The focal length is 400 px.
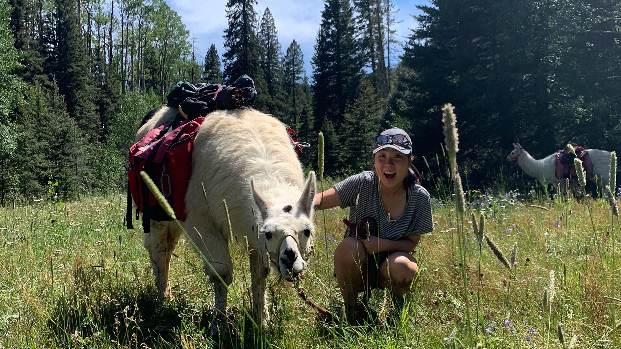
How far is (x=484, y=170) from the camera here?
55.0 feet

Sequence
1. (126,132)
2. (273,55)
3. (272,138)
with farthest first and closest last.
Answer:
(273,55) → (126,132) → (272,138)

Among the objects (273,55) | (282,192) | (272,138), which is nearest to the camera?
(282,192)

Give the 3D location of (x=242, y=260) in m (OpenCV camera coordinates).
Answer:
(-0.37, 0.47, 2.18)

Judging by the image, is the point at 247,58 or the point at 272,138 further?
the point at 247,58

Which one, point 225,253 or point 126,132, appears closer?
point 225,253

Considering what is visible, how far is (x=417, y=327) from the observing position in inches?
93.8

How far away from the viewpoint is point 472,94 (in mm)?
16421

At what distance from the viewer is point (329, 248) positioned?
4457mm

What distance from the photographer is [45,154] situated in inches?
1028

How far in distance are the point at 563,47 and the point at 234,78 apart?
31.0 m

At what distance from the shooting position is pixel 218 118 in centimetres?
372

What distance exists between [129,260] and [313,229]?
9.99 ft

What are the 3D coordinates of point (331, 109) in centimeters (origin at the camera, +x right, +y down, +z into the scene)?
(197, -601, 3680)

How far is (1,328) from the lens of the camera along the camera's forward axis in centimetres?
270

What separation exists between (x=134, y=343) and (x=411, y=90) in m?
17.5

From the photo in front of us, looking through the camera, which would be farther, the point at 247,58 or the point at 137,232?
the point at 247,58

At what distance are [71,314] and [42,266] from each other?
1444mm

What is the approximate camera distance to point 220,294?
10.2ft

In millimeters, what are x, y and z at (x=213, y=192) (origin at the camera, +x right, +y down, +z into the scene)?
(-791, 151, 3275)

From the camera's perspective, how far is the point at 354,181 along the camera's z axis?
129 inches

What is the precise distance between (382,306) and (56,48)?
4824 cm

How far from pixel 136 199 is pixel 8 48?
86.2 feet
